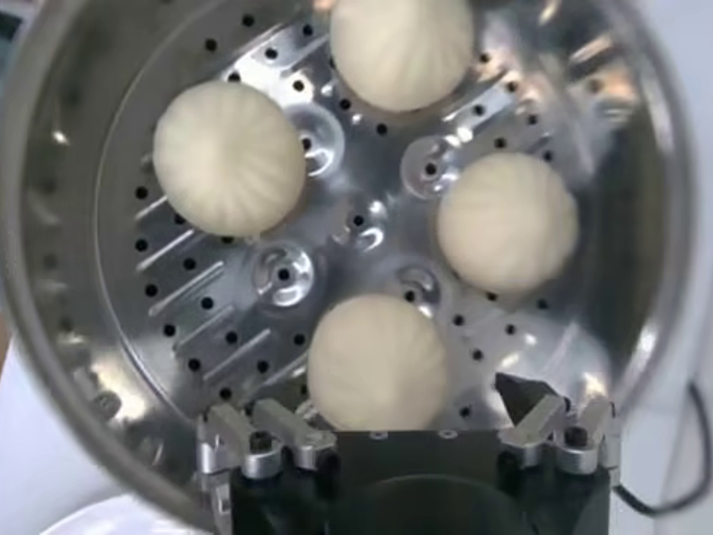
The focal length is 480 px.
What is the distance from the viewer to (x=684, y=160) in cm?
20.7

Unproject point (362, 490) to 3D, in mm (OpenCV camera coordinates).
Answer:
(2, 63, 134)

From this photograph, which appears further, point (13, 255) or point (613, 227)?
point (613, 227)

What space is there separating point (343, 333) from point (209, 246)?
9.0cm

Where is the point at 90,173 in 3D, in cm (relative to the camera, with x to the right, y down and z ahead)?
(-13.6, -4.8, 25.1)

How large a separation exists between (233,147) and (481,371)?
17.7 cm

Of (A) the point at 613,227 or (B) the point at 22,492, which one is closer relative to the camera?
(A) the point at 613,227

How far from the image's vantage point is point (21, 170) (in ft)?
0.65

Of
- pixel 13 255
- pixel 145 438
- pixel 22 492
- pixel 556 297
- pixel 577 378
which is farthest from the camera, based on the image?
pixel 22 492

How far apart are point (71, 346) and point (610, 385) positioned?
241 millimetres

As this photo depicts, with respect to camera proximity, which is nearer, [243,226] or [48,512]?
[243,226]

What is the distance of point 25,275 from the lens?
0.20 m

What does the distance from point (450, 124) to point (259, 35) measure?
0.380 feet

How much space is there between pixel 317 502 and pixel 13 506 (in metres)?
0.40

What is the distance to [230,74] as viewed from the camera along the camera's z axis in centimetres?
26.6

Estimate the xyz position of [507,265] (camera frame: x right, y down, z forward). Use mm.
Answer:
(72, -1, 224)

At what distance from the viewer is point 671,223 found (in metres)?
0.21

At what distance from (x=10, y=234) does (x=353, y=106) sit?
17.1cm

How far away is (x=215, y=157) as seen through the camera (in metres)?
0.22

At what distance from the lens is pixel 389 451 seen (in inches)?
6.04

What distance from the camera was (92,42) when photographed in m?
0.22

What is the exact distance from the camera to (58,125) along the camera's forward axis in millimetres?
221

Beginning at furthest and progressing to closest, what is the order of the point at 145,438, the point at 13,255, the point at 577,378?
1. the point at 577,378
2. the point at 145,438
3. the point at 13,255
